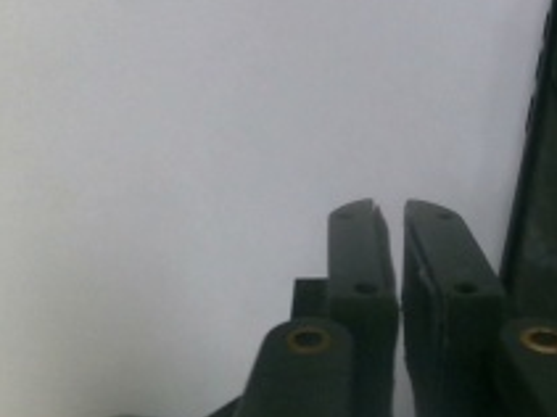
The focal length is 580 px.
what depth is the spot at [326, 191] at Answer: About 15 cm.
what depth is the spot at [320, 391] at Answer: About 6 cm.
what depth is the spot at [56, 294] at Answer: About 17 cm.
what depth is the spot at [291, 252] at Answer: About 15 cm.
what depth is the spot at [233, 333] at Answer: About 14 cm.
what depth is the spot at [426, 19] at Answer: About 17 cm.
